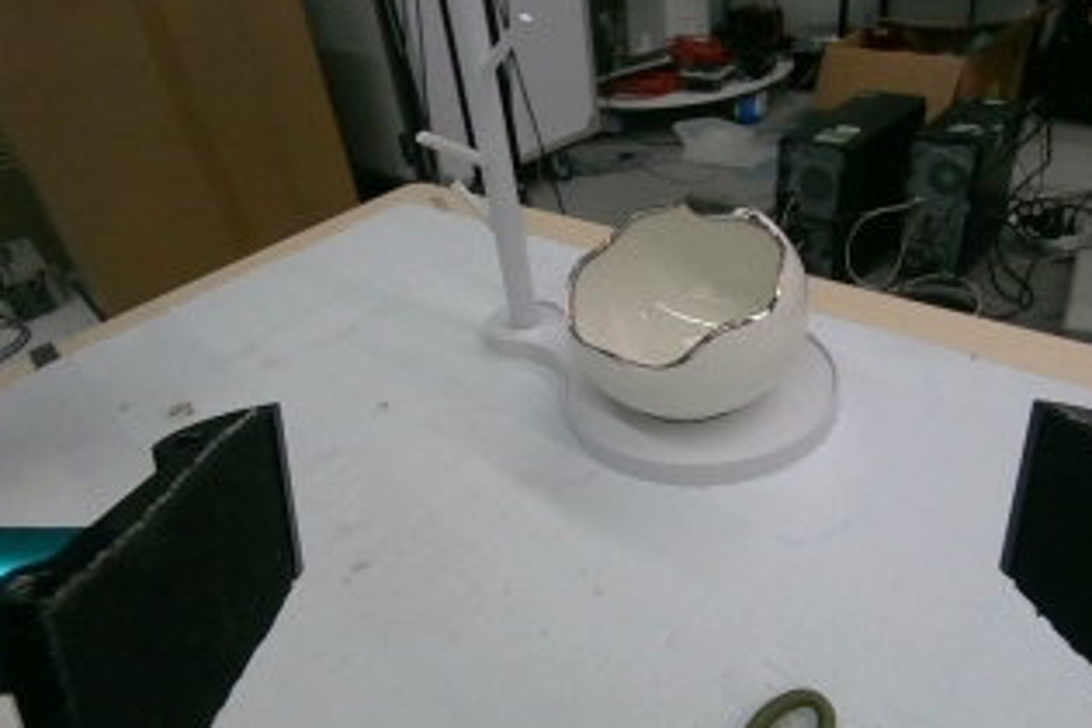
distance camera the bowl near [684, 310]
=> 459 millimetres
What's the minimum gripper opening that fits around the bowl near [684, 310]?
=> 129 millimetres
